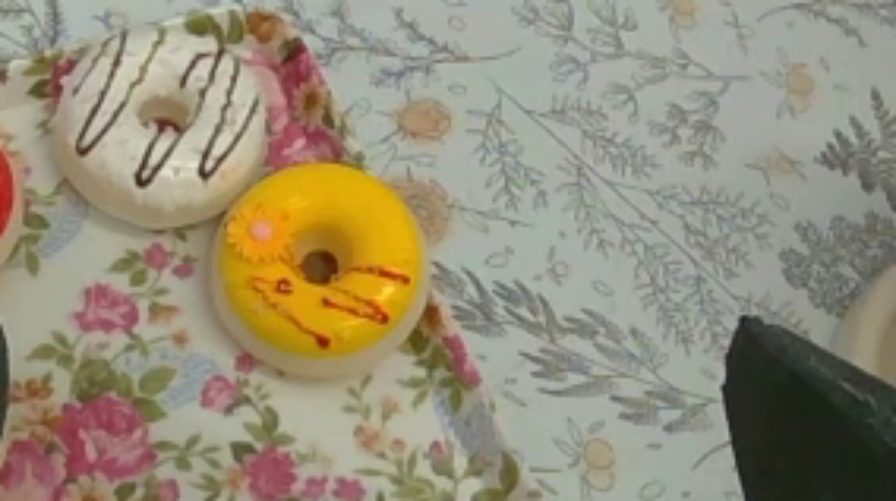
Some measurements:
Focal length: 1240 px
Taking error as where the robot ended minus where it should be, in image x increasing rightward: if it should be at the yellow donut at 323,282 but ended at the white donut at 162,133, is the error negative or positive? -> negative
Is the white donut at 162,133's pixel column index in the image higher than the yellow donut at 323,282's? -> no
